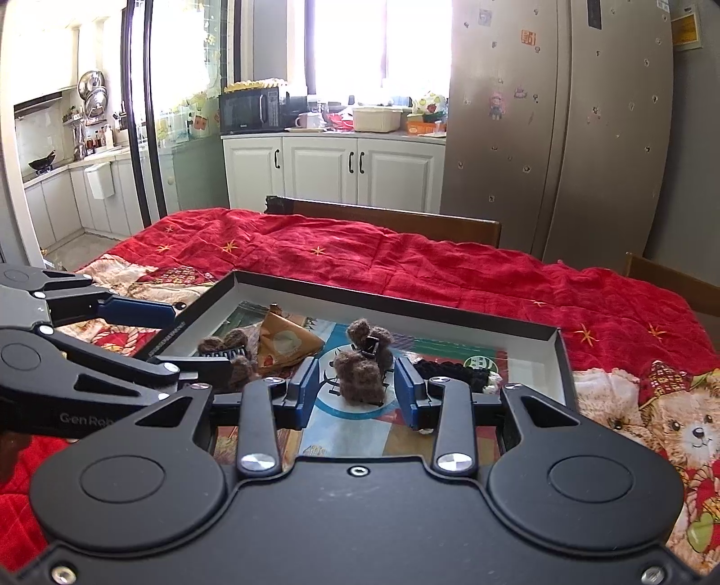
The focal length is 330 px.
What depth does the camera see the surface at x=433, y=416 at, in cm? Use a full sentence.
In this image, the depth of the surface at x=433, y=416 is roughly 9.2 centimetres.
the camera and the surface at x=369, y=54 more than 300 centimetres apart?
no
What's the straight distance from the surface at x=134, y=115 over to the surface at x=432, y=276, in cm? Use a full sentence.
The straight-line distance between the surface at x=134, y=115 and the surface at x=432, y=276 is 176.4 centimetres.
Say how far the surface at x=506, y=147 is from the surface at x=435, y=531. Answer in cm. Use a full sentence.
From the surface at x=506, y=147 to the surface at x=435, y=531 it is 125.4 centimetres.
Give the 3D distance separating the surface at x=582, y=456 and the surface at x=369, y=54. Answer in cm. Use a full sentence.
As the crow flies, the surface at x=582, y=456 to the surface at x=369, y=54 is 222.2 centimetres.
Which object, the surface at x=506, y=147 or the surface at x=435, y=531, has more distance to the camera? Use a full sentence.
Of the surface at x=506, y=147 and the surface at x=435, y=531, the more remote from the camera is the surface at x=506, y=147.
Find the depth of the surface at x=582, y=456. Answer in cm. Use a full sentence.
From where the picture was taken, the surface at x=582, y=456 is about 4.9 centimetres away.
